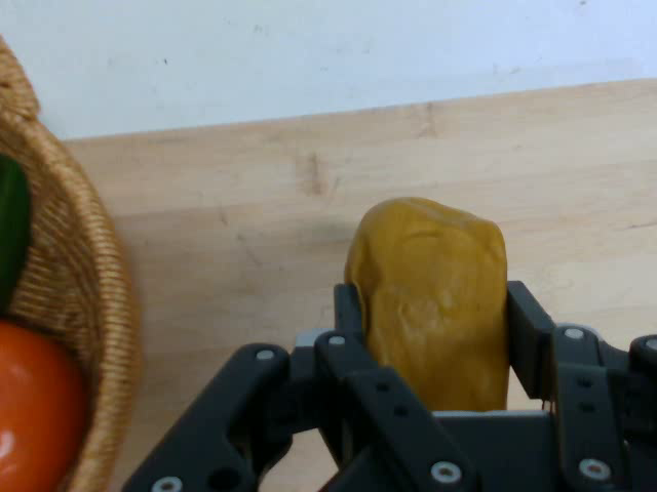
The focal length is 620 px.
nearer the camera? point (333, 156) or the yellow-brown potato at (437, 296)
Tell me briefly. -> The yellow-brown potato at (437, 296), it seems.
What's the distance from my viewpoint to point (577, 476)? Tell me briefly. -> I'd say 0.091 meters.
does point (416, 218) sit closer to the lens than point (494, 192) does
Write 1 for yes and 0 for no. -> 1
